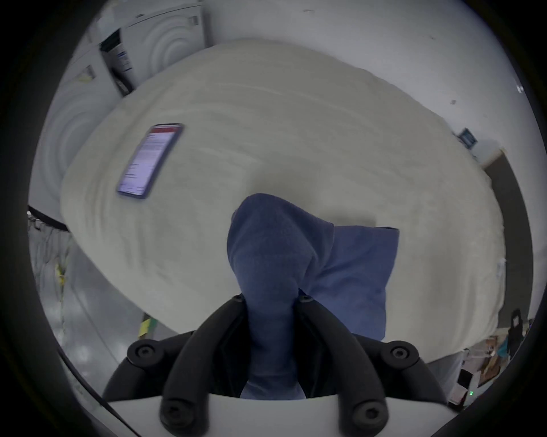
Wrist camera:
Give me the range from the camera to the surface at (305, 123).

26.4 cm

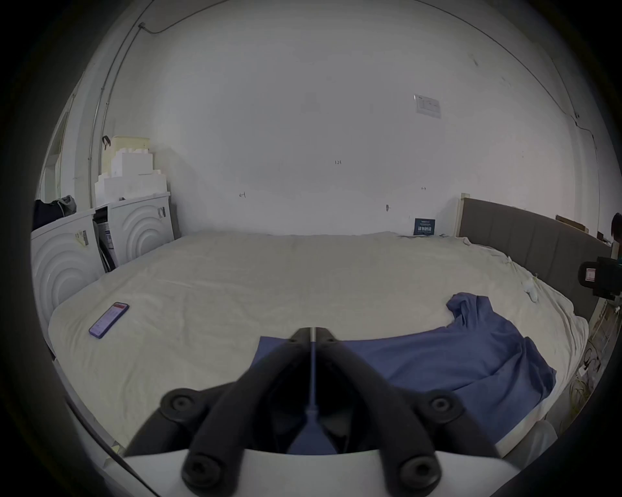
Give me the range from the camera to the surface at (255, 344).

32.7 cm

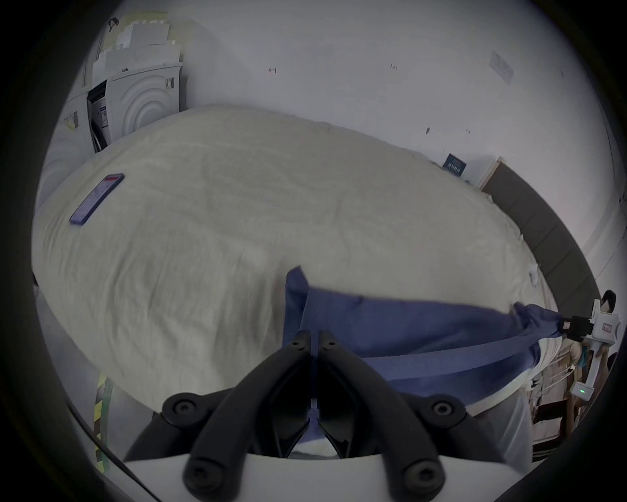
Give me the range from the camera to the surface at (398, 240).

30.0 cm

